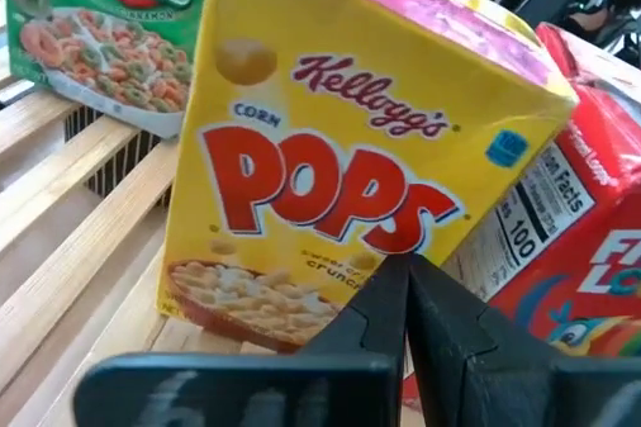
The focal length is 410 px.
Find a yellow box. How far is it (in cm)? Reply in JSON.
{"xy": [384, 98], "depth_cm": 8.2}
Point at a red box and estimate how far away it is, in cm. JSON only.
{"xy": [617, 251], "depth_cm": 9.6}
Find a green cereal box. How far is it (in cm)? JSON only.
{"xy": [103, 23], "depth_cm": 16.0}
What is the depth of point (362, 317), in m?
0.068
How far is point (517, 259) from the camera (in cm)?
10.3
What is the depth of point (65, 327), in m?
0.123
